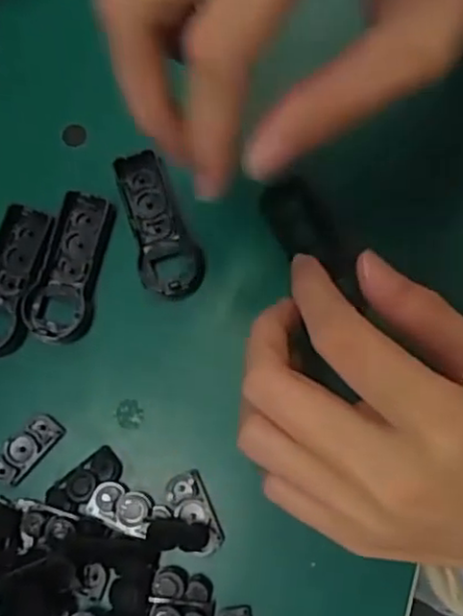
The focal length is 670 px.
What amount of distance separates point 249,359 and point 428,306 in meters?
0.053

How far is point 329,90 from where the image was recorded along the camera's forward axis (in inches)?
6.70

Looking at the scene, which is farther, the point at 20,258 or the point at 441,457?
the point at 20,258

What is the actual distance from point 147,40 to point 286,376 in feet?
0.297

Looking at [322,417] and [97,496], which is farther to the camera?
[97,496]

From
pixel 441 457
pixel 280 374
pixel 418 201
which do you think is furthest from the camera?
pixel 418 201

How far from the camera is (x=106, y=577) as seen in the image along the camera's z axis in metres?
0.223

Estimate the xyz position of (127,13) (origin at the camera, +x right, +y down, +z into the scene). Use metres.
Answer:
(-0.024, -0.067, 0.162)

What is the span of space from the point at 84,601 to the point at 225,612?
0.047 m

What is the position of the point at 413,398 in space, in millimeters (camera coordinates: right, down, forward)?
(46, 23, 165)

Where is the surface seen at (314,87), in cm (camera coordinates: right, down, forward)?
(2.1, -5.5, 17.1)

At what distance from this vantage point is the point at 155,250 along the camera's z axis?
0.251 metres

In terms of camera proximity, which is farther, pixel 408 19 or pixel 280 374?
pixel 280 374

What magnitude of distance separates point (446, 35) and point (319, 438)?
10.4 centimetres

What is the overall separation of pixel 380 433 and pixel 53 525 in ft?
0.396

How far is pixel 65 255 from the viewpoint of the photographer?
0.254 metres

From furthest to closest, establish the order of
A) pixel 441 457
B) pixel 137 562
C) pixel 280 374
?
pixel 137 562
pixel 280 374
pixel 441 457

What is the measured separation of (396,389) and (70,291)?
0.134 m

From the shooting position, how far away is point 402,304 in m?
0.187

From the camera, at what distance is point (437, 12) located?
0.528ft

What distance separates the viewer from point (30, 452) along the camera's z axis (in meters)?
0.238

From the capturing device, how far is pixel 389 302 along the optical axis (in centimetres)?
18.7

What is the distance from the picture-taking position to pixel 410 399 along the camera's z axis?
165 mm
